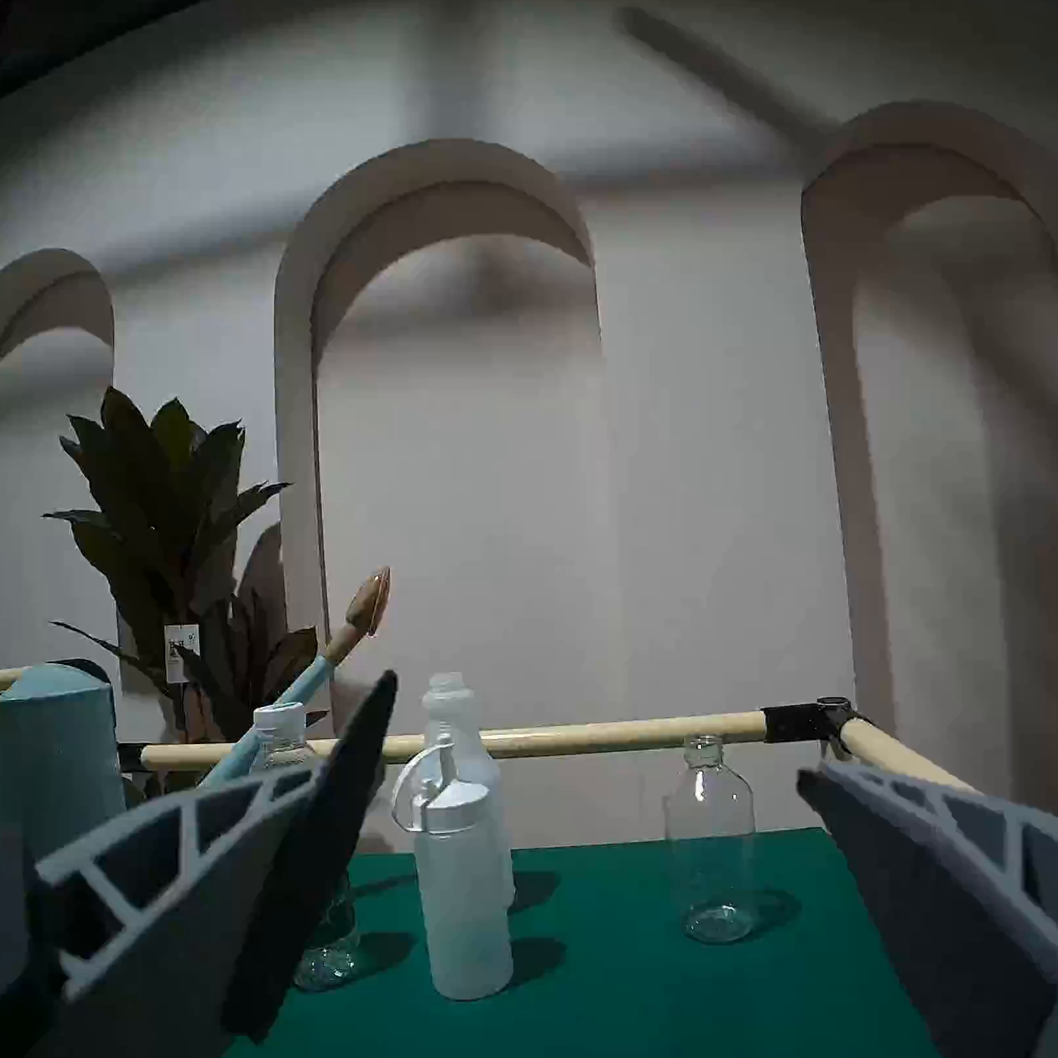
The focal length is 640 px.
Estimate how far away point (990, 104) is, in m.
1.401
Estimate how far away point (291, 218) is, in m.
1.493
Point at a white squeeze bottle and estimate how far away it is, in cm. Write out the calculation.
Position in the image: (459, 872)
Opposite edges: (427, 748), (486, 994)
Size in pixels = sqrt((486 - 427)^2 + (994 - 748)^2) = 253 px
Actual size ≈ 15.6 cm
Depth = focal length * actual size / size in pixels = 640 * 15.6 / 253 = 39.5 cm
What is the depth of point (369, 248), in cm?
168.1
